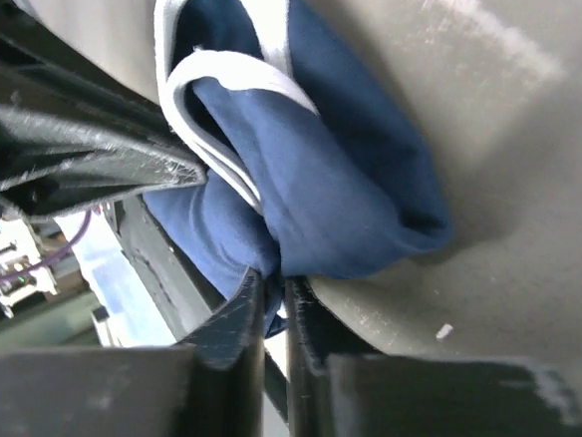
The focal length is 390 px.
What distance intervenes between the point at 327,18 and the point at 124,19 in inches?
5.59

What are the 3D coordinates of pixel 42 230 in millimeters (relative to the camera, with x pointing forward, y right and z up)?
(3052, -1968, -98)

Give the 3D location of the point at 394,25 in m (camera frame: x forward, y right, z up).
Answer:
(0.084, 0.022, 0.042)

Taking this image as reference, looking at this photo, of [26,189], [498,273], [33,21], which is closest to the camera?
[498,273]

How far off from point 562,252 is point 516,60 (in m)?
0.037

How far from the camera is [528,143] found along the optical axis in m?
0.072

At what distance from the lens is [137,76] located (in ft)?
0.679

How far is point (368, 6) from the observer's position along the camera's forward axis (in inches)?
3.42

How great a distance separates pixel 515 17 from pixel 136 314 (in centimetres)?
49.9

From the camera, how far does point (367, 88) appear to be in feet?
0.288

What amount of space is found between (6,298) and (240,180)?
12.745 feet

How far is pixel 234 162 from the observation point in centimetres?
12.3

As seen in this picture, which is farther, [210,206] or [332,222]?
[210,206]

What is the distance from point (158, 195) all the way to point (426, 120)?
12.5 centimetres

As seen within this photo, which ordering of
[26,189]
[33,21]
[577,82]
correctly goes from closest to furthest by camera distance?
[577,82]
[33,21]
[26,189]

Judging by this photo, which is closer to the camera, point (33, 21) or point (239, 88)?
point (239, 88)

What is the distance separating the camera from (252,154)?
106mm

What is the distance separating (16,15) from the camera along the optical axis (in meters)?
0.130

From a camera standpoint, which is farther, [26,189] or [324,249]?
[26,189]

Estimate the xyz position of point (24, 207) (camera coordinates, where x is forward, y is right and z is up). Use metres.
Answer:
(0.157, -0.109, 0.005)

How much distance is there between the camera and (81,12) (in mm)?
239

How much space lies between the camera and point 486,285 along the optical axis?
0.297 feet

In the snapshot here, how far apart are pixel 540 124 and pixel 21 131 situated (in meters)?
0.153
